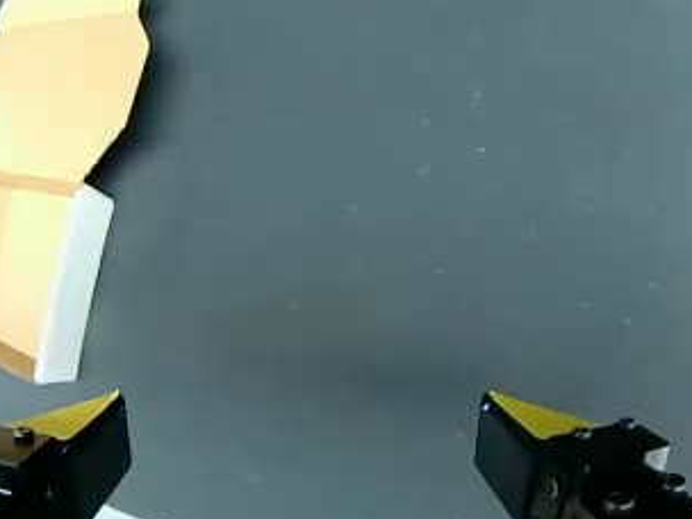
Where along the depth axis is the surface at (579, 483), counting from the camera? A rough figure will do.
7 cm

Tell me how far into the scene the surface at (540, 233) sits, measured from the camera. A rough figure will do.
27 cm

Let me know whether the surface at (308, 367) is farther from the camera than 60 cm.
nope

